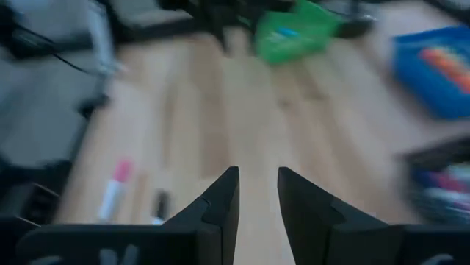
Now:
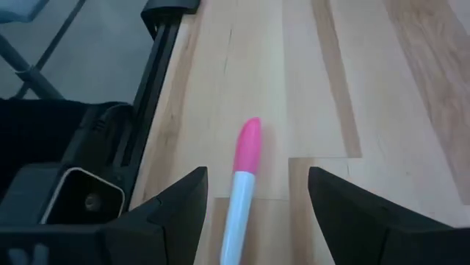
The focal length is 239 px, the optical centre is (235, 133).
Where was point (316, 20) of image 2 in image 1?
[166, 107]
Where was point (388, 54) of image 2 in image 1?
[192, 121]
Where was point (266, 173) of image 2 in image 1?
[129, 178]
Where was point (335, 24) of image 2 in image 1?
[174, 108]
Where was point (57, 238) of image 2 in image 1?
on the gripper
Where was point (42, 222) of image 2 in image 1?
on the gripper
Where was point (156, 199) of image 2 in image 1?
on the gripper
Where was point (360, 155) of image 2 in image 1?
[168, 166]
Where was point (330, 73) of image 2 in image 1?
[165, 132]
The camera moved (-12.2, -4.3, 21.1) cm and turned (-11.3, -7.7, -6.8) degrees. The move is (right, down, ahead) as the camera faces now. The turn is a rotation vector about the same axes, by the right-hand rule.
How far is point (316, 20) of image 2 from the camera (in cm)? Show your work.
In image 1: (166, 107)
Lens distortion: small
Corrected for the turn = (166, 107) rotated by (11.3, 7.7, 6.8) degrees = (204, 53)
Parallax in x = 204 - 316 = -112 px
Pixels from centre = 204 - 235 = -31 px
Depth = (focal length * move right - pixels from centre * move ahead) / parallax = (239 * (-12.2) - (-31) * 21.1) / (-112) = (-2915.8 - (-654.1)) / (-112) = -2261.7 / (-112) = 20.2 cm
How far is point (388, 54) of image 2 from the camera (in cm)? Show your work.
In image 1: (192, 121)
Lens distortion: small
Corrected for the turn = (192, 121) rotated by (11.3, 7.7, 6.8) degrees = (228, 70)
Parallax in x = 228 - 388 = -160 px
Pixels from centre = 228 - 235 = -7 px
Depth = (focal length * move right - pixels from centre * move ahead) / parallax = (239 * (-12.2) - (-7) * 21.1) / (-160) = (-2915.8 - (-147.7)) / (-160) = -2768.1 / (-160) = 17.3 cm
